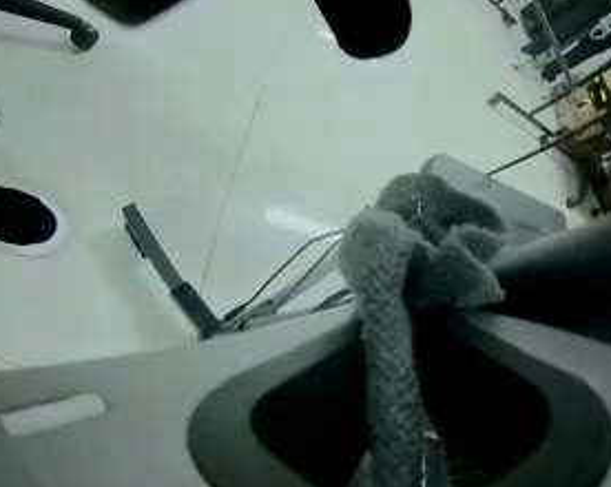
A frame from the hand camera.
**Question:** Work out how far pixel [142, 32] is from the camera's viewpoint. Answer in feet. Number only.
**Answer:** 2.6

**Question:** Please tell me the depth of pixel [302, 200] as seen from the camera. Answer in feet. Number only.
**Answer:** 3.0

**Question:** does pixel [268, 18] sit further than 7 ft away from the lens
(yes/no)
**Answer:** No

